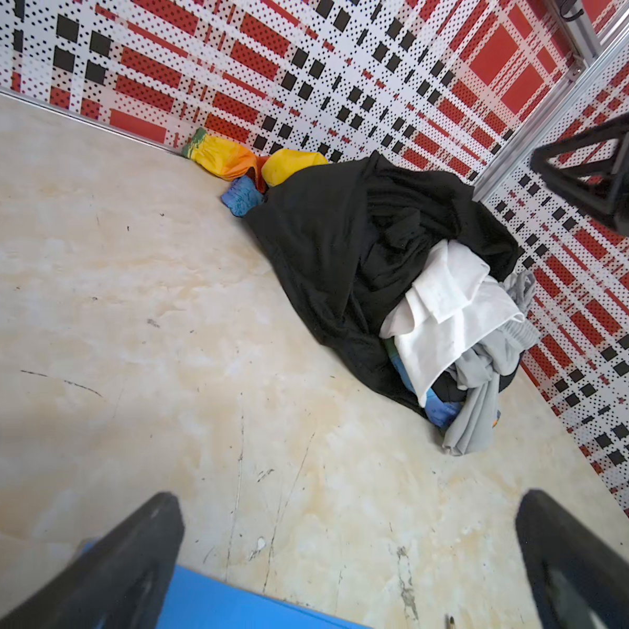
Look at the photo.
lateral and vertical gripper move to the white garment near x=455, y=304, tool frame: right: 0.118 m and down: 0.075 m
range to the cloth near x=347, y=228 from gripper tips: 0.355 m
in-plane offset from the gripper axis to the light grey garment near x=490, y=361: right: 0.159 m and down: 0.130 m
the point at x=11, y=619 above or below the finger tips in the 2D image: below
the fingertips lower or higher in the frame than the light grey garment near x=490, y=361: lower
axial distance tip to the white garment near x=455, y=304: 0.277 m
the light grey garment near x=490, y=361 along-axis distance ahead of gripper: 0.258 m
